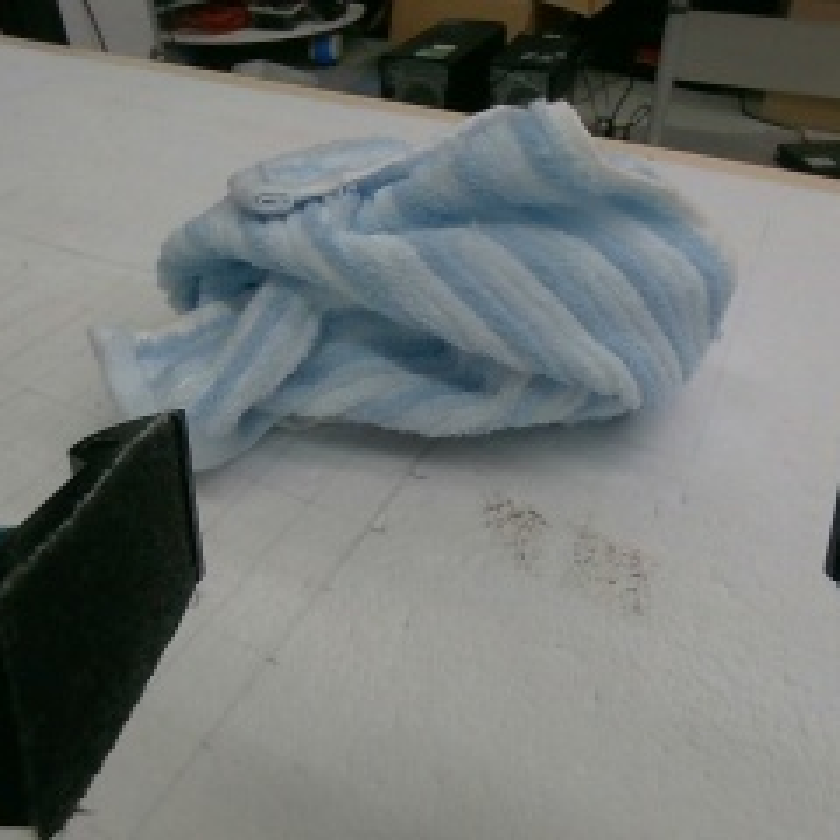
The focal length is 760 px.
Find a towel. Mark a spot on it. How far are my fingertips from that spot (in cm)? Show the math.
Where the fingertips would meet: at (493, 463), depth ≈ 11.2 cm
Towel: at (446, 288), depth ≈ 20.5 cm
Ahead = object depth - fingertip depth = 20.5 - 11.2 = 9.3 cm
Right of the fingertips ≈ -0.5 cm
Down from the fingertips ≈ -4.2 cm
Total distance = √(ahead² + right² + down²) = √(9.3² + (-0.5)² + (-4.2)²) = 10.2 cm
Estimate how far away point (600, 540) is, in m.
0.211
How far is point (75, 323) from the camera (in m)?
0.293
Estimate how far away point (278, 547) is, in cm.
20.8
